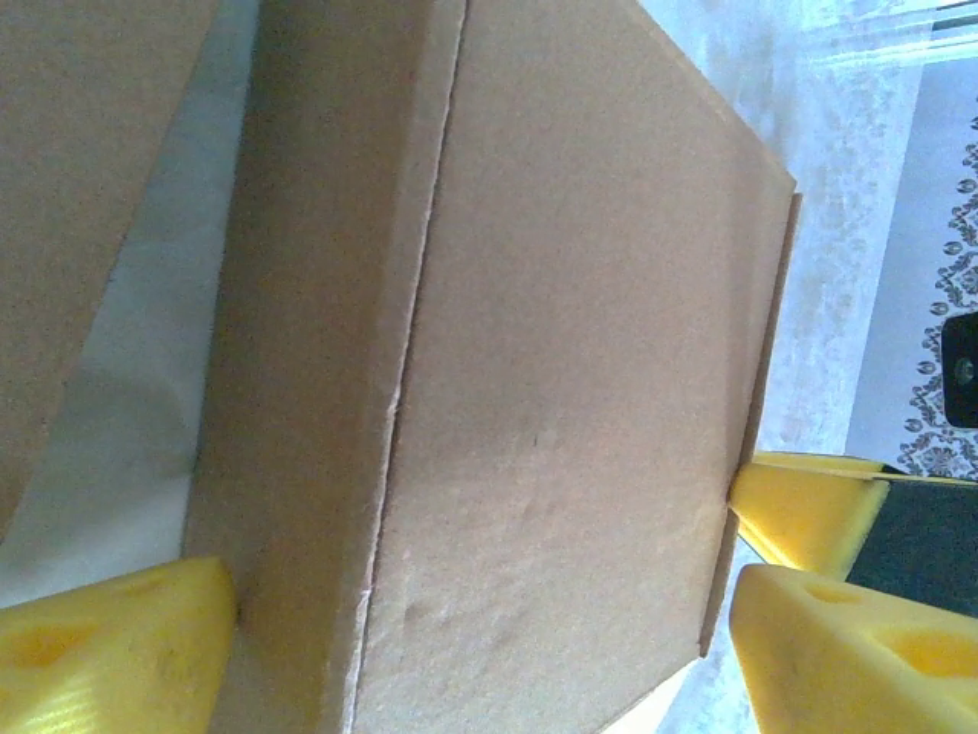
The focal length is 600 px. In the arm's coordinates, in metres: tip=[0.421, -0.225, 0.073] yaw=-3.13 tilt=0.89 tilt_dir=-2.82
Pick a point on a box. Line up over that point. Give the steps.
Box: pixel (508, 233)
Going straight down, the gripper lands at: (458, 579)
Error right in the image: about 0.010 m
Error up in the image: about 0.055 m
Image right, in the arm's axes = (cos(yaw), sin(yaw)) = (cos(-3.13), sin(-3.13)) = (-1.000, -0.012)
Image up, in the arm's axes = (-sin(yaw), cos(yaw)) = (0.012, -1.000)
Move = error right * image right + error up * image up = 0.010 * (-1.000, -0.012) + 0.055 * (0.012, -1.000) = (-0.009, -0.055) m
Goal = tip + move = (0.421, -0.225) + (-0.009, -0.055) = (0.412, -0.280) m
Distance to move = sqrt((-0.009)^2 + (-0.055)^2) = 0.056 m
Already lined up (within 0.02 m)? 0.056 >= 0.02, so no
